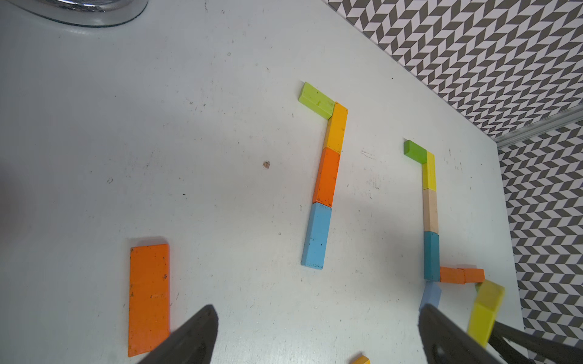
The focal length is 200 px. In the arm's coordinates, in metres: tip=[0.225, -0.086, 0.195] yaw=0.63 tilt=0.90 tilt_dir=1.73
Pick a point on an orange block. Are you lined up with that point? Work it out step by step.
Orange block: pixel (148, 258)
Going straight down, the gripper lands at: (233, 280)
Offset right in the picture: about -0.085 m
Offset up in the picture: about 0.023 m
Picture right, in the arm's axes = (cos(yaw), sin(yaw)) = (cos(0.63), sin(0.63)) = (0.808, 0.589)
Picture up, in the arm's axes = (-sin(yaw), cos(yaw)) = (-0.589, 0.808)
Move = offset right * picture right + offset up * picture up = -0.085 * (0.808, 0.589) + 0.023 * (-0.589, 0.808) = (-0.082, -0.031) m
Goal = tip + move = (0.225, -0.086) + (-0.082, -0.031) = (0.143, -0.117) m
Distance to move = sqrt((-0.082)^2 + (-0.031)^2) = 0.088 m
Lined up (within 0.02 m)? 0.088 >= 0.02, so no
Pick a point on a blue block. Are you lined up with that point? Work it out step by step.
Blue block: pixel (320, 214)
Going straight down, the gripper lands at: (233, 280)
Offset right in the picture: about 0.114 m
Offset up in the picture: about 0.082 m
Picture right, in the arm's axes = (cos(yaw), sin(yaw)) = (cos(0.63), sin(0.63)) = (0.808, 0.589)
Picture up, in the arm's axes = (-sin(yaw), cos(yaw)) = (-0.589, 0.808)
Move = offset right * picture right + offset up * picture up = 0.114 * (0.808, 0.589) + 0.082 * (-0.589, 0.808) = (0.044, 0.133) m
Goal = tip + move = (0.225, -0.086) + (0.044, 0.133) = (0.269, 0.047) m
Distance to move = sqrt(0.044^2 + 0.133^2) = 0.140 m
Lined up (within 0.02 m)? 0.140 >= 0.02, so no
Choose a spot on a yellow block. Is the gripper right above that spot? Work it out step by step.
Yellow block: pixel (337, 122)
Going straight down, the gripper lands at: (233, 280)
Offset right in the picture: about 0.149 m
Offset up in the picture: about 0.240 m
Picture right, in the arm's axes = (cos(yaw), sin(yaw)) = (cos(0.63), sin(0.63)) = (0.808, 0.589)
Picture up, in the arm's axes = (-sin(yaw), cos(yaw)) = (-0.589, 0.808)
Move = offset right * picture right + offset up * picture up = 0.149 * (0.808, 0.589) + 0.240 * (-0.589, 0.808) = (-0.021, 0.282) m
Goal = tip + move = (0.225, -0.086) + (-0.021, 0.282) = (0.204, 0.196) m
Distance to move = sqrt((-0.021)^2 + 0.282^2) = 0.283 m
Lined up (within 0.02 m)? 0.283 >= 0.02, so no
